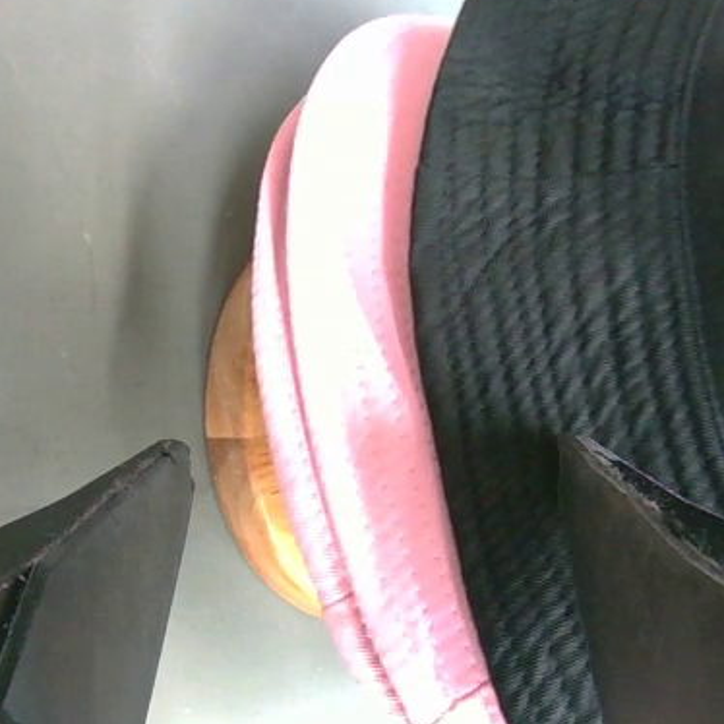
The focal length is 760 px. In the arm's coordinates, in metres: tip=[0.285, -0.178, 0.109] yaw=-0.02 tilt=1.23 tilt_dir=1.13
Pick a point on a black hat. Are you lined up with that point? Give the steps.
Black hat: pixel (693, 211)
Where the gripper would land, going straight down: (370, 456)
Offset right in the image ≈ 0.029 m
Offset up in the image ≈ 0.046 m
Image right, in the arm's axes = (cos(yaw), sin(yaw)) = (cos(-0.02), sin(-0.02)) = (1.000, -0.020)
Image up, in the arm's axes = (-sin(yaw), cos(yaw)) = (0.020, 1.000)
Move = offset right × image right + offset up × image up = 0.029 × (1.000, -0.020) + 0.046 × (0.020, 1.000) = (0.030, 0.045) m
Goal = tip + move = (0.285, -0.178) + (0.030, 0.045) = (0.315, -0.133) m
Distance to move = √(0.030² + 0.045²) = 0.054 m
Lined up (within 0.02 m)? 0.054 ≥ 0.02, so no
